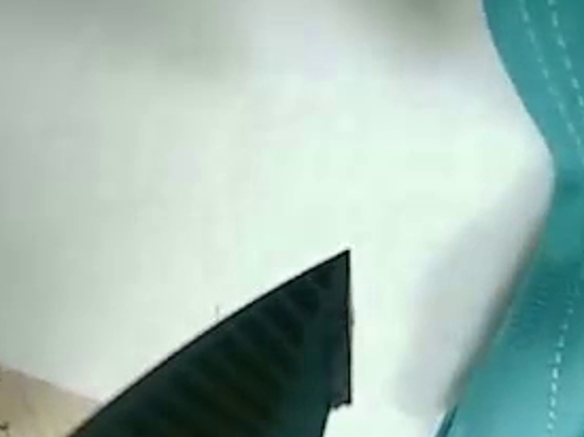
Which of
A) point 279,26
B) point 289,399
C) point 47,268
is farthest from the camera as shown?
point 47,268

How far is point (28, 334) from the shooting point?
18.0 centimetres

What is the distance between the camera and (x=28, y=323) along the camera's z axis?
0.586 feet

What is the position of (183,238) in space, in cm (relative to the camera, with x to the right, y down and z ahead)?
(-1.8, 0.3, 16.2)

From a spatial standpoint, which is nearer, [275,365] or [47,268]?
[275,365]

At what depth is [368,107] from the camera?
0.468ft

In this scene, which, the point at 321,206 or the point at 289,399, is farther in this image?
the point at 321,206

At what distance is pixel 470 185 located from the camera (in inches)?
5.74

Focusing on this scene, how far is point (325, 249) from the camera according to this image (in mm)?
158

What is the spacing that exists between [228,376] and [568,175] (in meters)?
0.063

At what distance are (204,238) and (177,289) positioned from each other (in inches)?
0.48

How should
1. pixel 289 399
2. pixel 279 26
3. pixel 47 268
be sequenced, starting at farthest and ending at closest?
pixel 47 268 → pixel 279 26 → pixel 289 399

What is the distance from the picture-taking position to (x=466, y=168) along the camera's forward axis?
0.474ft

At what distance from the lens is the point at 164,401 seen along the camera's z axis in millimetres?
105

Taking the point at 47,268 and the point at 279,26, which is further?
the point at 47,268

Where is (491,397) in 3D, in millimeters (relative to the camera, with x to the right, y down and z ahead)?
(34, 31, 165)

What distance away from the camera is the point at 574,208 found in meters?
0.144

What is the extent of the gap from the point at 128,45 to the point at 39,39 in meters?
0.014

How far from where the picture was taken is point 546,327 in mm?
155

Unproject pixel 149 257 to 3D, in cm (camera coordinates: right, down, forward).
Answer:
(-2.3, 0.6, 16.6)

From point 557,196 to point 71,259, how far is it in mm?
82

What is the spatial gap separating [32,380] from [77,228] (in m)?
0.036
